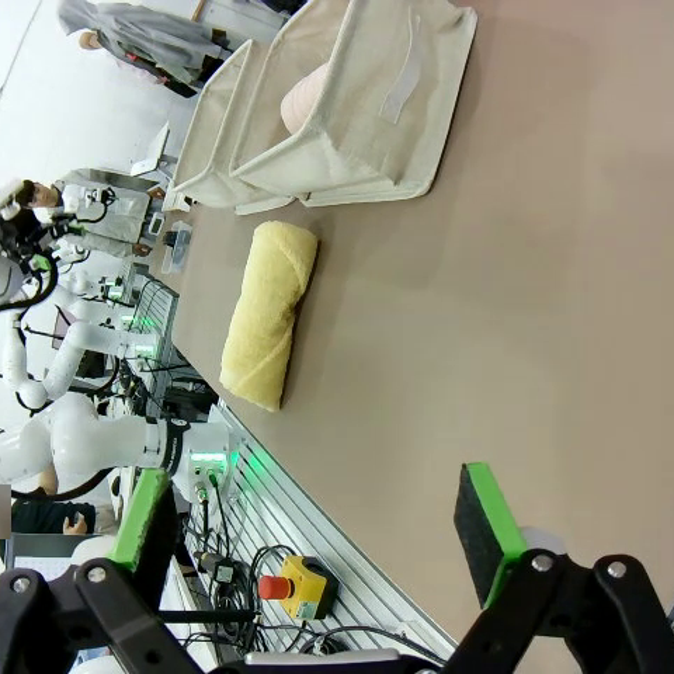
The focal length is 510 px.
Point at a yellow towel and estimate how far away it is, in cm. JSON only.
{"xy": [270, 316], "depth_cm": 58.5}
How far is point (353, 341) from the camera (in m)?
0.51
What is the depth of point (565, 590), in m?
0.10
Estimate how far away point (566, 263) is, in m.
0.31
